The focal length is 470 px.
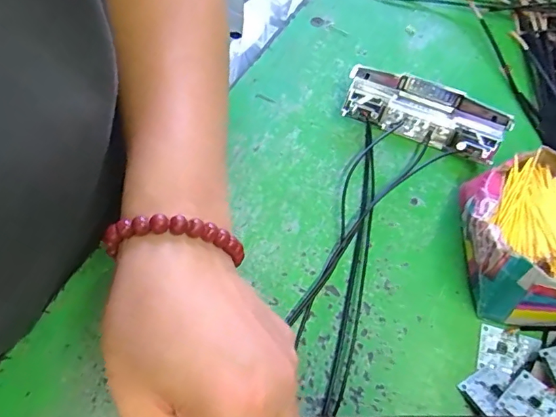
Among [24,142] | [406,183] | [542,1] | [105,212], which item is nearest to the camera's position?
[24,142]

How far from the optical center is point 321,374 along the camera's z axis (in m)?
0.249

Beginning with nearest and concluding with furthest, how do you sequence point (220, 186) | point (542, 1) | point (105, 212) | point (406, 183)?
point (220, 186), point (105, 212), point (406, 183), point (542, 1)

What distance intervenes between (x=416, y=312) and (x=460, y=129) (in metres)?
0.119

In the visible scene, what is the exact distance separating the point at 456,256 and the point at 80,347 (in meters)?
0.214

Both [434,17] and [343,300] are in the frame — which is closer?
[343,300]

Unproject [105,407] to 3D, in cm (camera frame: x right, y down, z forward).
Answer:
(-8.7, 10.1, 23.6)

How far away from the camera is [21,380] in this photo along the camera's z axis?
23.8cm

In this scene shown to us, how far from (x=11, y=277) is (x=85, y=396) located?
0.267ft

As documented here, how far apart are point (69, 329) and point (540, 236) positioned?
254 millimetres

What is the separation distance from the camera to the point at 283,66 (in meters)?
0.325

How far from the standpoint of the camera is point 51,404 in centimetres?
23.4

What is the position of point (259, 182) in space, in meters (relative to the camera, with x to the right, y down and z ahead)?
(-0.012, -0.016, 0.290)

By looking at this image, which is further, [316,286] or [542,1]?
[542,1]

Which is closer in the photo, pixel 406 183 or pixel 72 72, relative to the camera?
pixel 72 72

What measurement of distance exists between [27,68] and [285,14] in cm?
24.8

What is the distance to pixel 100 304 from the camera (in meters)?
0.256

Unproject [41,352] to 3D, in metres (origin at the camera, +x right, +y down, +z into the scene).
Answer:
(-0.125, 0.077, 0.244)

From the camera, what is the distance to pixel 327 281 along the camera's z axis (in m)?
0.268

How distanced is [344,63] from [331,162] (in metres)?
0.080

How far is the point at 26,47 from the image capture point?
0.153 metres

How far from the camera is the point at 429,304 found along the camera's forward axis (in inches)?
10.50

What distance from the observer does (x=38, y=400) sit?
235 millimetres
